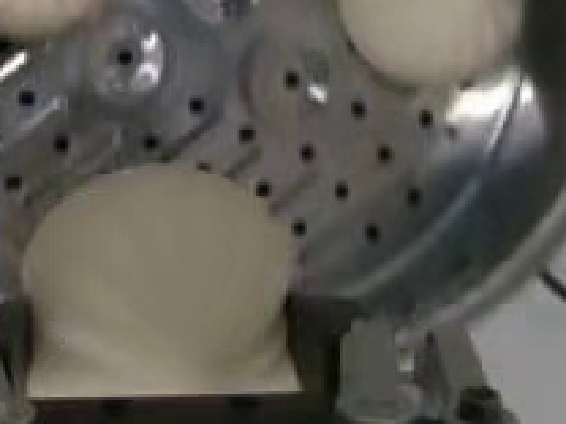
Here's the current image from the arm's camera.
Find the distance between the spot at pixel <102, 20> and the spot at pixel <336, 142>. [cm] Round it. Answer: Around 11 centimetres
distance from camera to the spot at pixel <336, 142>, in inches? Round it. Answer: Around 15 inches
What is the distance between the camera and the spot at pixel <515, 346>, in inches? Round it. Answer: Around 23 inches
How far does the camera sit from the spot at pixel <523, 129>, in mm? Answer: Around 386 millimetres
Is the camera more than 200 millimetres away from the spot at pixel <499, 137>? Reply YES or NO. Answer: YES
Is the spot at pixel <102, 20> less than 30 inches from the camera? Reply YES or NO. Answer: YES
